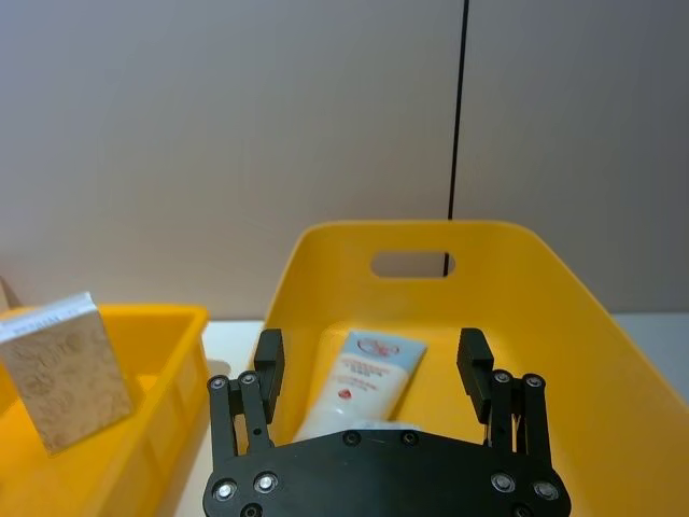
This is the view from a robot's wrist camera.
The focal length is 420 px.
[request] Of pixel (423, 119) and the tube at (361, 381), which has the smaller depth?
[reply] Of pixel (423, 119) and the tube at (361, 381), the lower depth value goes to the tube at (361, 381).
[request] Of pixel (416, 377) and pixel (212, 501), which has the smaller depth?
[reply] Of pixel (416, 377) and pixel (212, 501), the lower depth value goes to pixel (212, 501).
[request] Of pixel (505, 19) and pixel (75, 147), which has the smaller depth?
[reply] Of pixel (505, 19) and pixel (75, 147), the lower depth value goes to pixel (505, 19).
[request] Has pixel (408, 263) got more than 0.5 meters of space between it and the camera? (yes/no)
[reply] No
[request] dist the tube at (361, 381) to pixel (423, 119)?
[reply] The distance from the tube at (361, 381) to pixel (423, 119) is 0.225 meters.
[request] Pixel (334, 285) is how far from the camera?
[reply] The camera sees pixel (334, 285) at a depth of 0.408 meters.
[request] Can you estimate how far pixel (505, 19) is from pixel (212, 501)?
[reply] Between pixel (212, 501) and pixel (505, 19), the distance is 0.369 meters.
